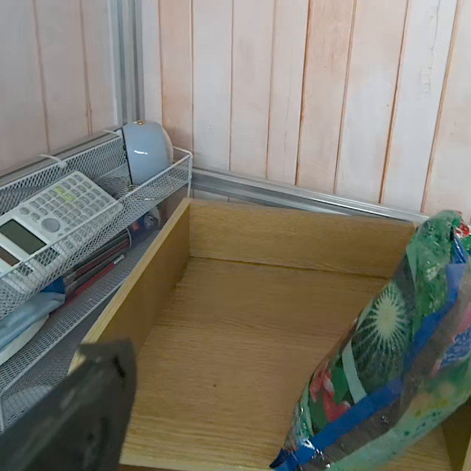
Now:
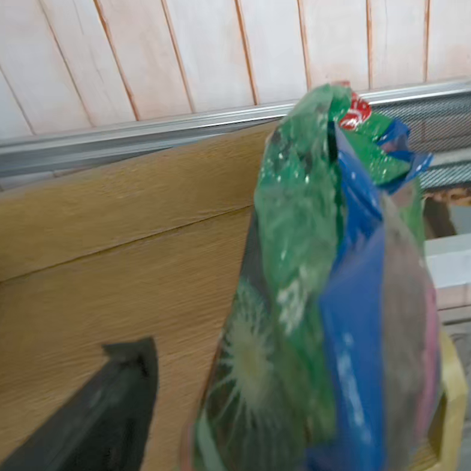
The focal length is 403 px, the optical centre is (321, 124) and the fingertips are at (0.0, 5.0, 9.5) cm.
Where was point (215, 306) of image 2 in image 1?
[322, 327]
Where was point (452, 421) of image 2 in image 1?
out of view
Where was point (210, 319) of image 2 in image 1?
[317, 334]
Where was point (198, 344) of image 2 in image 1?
[307, 346]
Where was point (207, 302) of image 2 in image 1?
[317, 323]
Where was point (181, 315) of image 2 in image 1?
[299, 323]
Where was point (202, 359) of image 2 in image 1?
[309, 356]
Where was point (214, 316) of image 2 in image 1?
[321, 333]
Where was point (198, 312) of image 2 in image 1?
[310, 327]
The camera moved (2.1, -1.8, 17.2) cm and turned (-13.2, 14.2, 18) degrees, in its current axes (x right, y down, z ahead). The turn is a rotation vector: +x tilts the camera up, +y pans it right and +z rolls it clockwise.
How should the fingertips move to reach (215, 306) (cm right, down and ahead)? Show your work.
Match in image 1: (322, 327)
Lens distortion: small
With the camera's turn undone = (322, 327) rotated by (13.2, -14.2, -18) degrees = (271, 229)
Shift in y = 229 - 306 = -77 px
Pixels from centre = 229 - 124 = 105 px
Depth = (focal length * move down - pixels from centre * move ahead) / shift = (403 * (-1.8) - 105 * 17.2) / (-77) = (-725.4 - 1806) / (-77) = -2531.4 / (-77) = 32.9 cm
Right of the camera ~ -8.6 cm
Down from the camera ~ 13.9 cm
From the fingertips = (right, down, depth) - fingertips = (-8.6, 13.9, 32.9) - (0.0, 5.0, 9.5) = (-8.6, 8.9, 23.4) cm
If I closed now, would that point be between the fingertips? no
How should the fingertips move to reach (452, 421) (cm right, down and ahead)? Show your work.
Match in image 1: out of view, so can't triangulate
Depth ~ 21.0 cm
Right of the camera ~ 6.8 cm
Down from the camera ~ 14.5 cm
From the fingertips = (right, down, depth) - fingertips = (6.8, 14.5, 21.0) - (0.0, 5.0, 9.5) = (6.8, 9.5, 11.5) cm
If I closed now, would that point be between the fingertips? no
